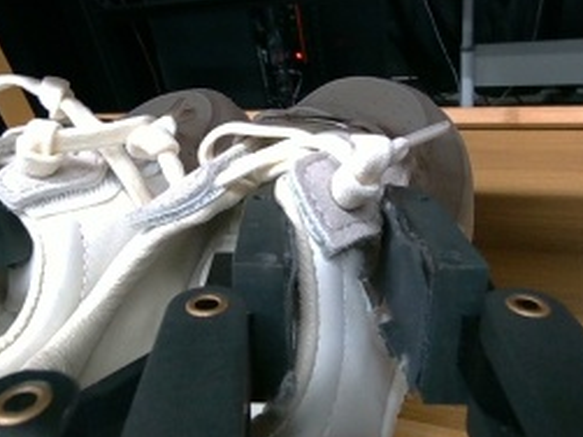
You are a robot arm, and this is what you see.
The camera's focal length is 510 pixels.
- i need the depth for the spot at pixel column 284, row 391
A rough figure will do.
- 8 cm.
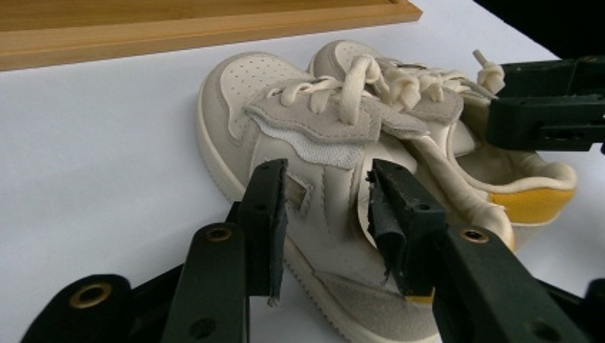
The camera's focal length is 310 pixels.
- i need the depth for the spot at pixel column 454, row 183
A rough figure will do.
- 10 cm.
